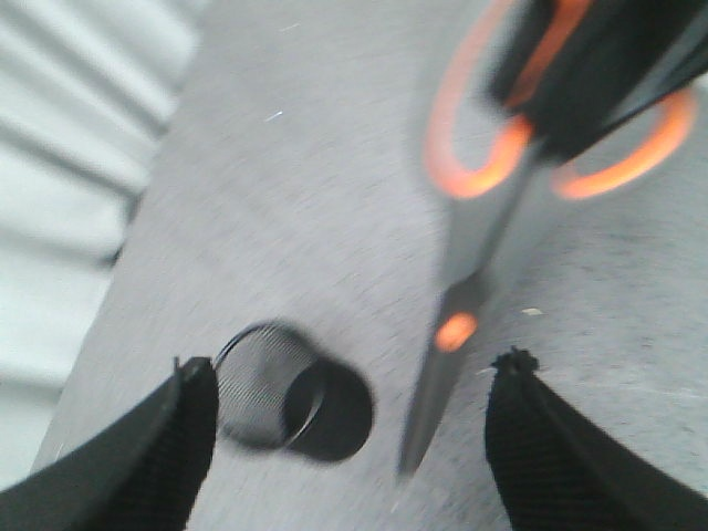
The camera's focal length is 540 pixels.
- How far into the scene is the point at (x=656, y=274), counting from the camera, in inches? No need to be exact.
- Around 15 inches.
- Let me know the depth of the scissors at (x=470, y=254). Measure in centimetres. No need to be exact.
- Around 20 centimetres.
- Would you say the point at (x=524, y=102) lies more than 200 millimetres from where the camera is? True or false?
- False.
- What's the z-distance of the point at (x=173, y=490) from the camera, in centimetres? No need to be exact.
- Around 9 centimetres.
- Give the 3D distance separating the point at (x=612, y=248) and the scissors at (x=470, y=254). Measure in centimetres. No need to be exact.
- Around 25 centimetres.
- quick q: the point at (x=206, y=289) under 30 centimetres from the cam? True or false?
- False.
